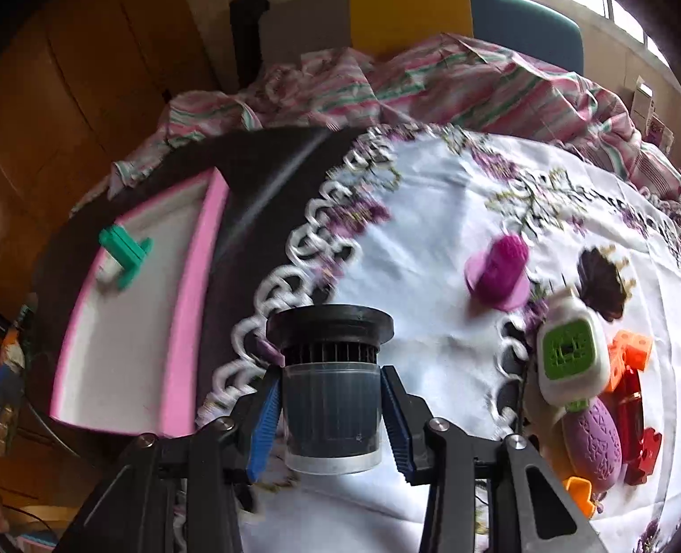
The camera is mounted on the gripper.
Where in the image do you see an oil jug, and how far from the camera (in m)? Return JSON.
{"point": null, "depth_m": null}

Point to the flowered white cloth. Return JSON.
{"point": [425, 238]}

